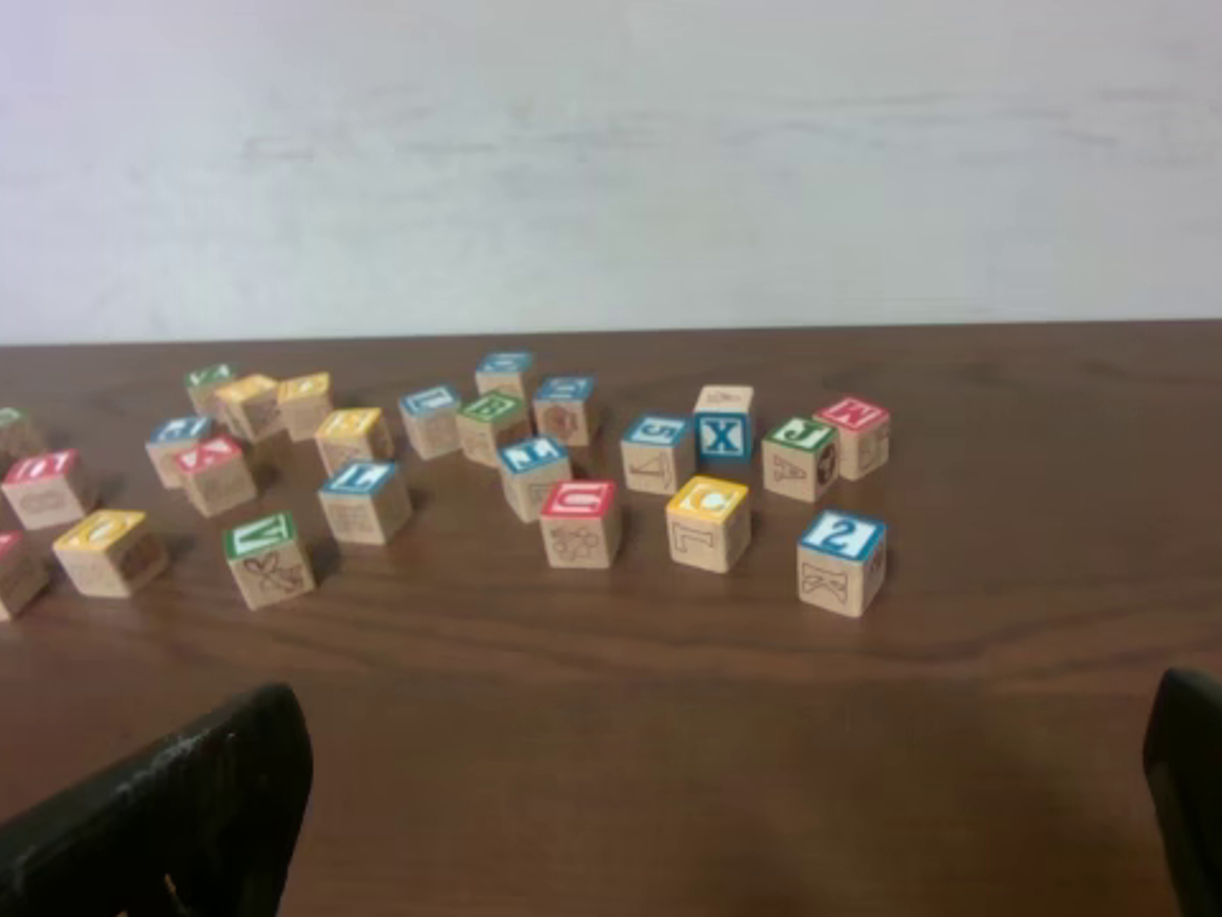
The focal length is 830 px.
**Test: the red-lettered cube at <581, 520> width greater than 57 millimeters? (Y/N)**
N

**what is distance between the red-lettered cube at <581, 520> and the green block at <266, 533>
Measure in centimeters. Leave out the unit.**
14.6

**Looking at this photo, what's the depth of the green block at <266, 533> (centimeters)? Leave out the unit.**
37.7

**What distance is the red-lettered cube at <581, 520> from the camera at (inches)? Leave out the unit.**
14.7

